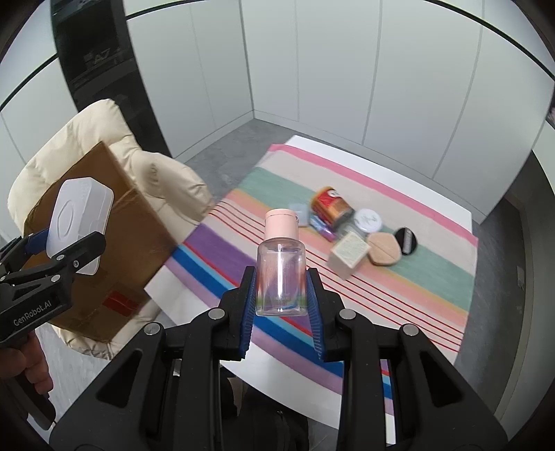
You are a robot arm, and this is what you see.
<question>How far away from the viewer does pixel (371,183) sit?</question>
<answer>45.6 cm</answer>
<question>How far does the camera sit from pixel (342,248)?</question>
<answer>30.5 cm</answer>
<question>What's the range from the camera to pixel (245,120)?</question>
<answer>153.9 cm</answer>
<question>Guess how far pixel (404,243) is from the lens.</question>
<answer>34.3 cm</answer>
